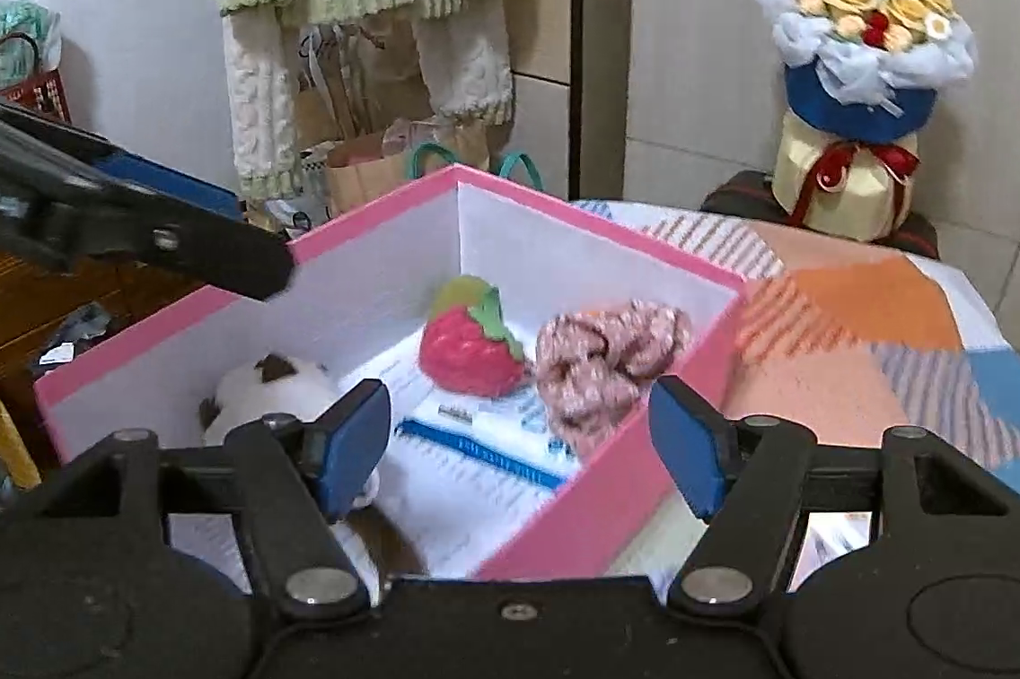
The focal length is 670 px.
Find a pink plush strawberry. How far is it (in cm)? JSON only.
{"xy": [470, 351], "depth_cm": 36.1}
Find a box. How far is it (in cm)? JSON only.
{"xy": [371, 270], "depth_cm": 39.9}
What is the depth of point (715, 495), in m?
0.10
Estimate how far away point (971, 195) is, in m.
0.85
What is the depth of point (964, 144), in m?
0.83
